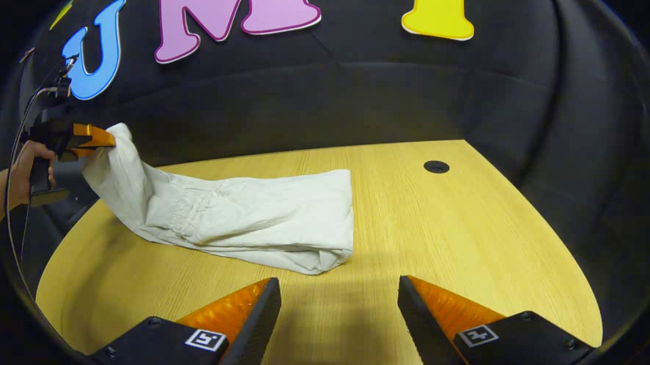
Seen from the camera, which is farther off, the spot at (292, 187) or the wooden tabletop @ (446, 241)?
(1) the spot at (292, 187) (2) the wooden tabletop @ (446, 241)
(1)
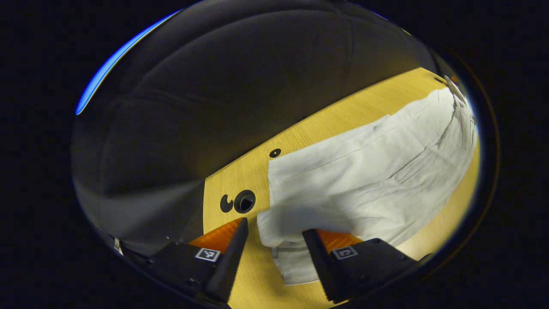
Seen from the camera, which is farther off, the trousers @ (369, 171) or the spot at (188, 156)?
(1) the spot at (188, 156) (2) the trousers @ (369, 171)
(1)
